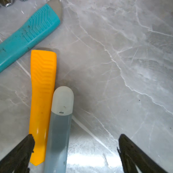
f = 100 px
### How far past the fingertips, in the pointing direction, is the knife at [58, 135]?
1.8 cm

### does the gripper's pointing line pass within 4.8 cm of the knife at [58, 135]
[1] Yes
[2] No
1

